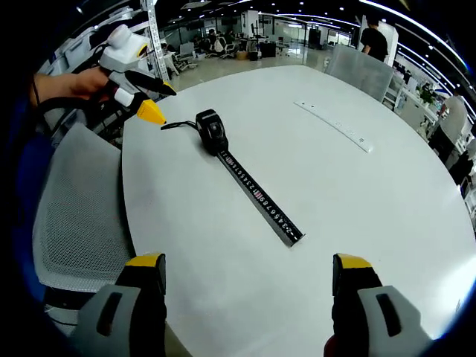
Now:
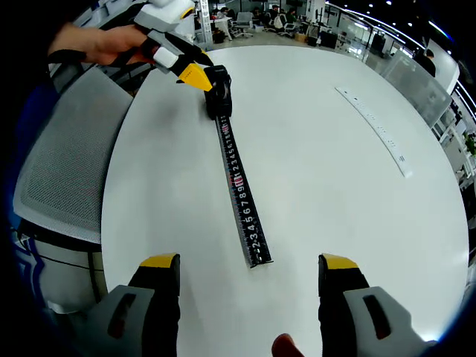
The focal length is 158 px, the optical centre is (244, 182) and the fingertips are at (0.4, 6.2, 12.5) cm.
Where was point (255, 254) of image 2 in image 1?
[291, 236]
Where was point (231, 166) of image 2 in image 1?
[248, 186]
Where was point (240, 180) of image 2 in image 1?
[259, 193]
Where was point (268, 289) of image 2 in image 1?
[309, 258]
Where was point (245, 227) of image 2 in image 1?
[277, 222]
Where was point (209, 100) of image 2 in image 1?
[206, 141]
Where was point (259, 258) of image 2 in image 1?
[294, 237]
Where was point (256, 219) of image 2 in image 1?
[281, 214]
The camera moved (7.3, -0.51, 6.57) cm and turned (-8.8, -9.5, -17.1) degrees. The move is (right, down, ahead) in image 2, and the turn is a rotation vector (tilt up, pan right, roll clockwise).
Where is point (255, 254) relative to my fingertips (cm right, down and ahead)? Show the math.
Same point in image 1: (291, 236)
Lens distortion: small
Corrected for the turn = (291, 236) rotated by (8.8, 9.5, 17.1) degrees = (303, 228)
Disparity in x = 303 − 255 = 48 px
Pixels from centre = 303 − 244 = 59 px
Depth = (focal length × move right − pixels from centre × move ahead) / disparity = (158 × 7.3 − 59 × 6.57) / 48 = (1153.4 − 387.63) / 48 = 765.77 / 48 = 16.0 cm
Right of the camera ≈ 1.1 cm
Down from the camera ≈ 7.8 cm
Offset = (right, down, depth) − fingertips = (1.1, 7.8, 16.0) − (0.4, 6.2, 12.5) = (0.7, 1.6, 3.5) cm
Between the fingers? no
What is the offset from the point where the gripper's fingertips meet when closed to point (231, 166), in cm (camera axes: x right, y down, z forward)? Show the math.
Same point in image 1: (248, 186)
Lens distortion: small
Corrected for the turn = (248, 186) rotated by (8.8, 9.5, 17.1) degrees = (277, 167)
Disparity in x = 277 − 231 = 46 px
Pixels from centre = 277 − 244 = 33 px
Depth = (focal length × move right − pixels from centre × move ahead) / disparity = (158 × 7.3 − 33 × 6.57) / 46 = (1153.4 − 216.81) / 46 = 936.59 / 46 = 20.4 cm
Right of the camera = (x − centre x) × depth / focal length = (231 − 244) × 20.4 / 158 = -1.7 cm
Down from the camera = (y − centre y) × depth / focal length = (166 − 182) × 20.4 / 158 = -2.1 cm
Offset = (right, down, depth) − fingertips = (-1.7, -2.1, 20.4) − (0.4, 6.2, 12.5) = (-2.1, -8.3, 7.9) cm
Between the fingers? no
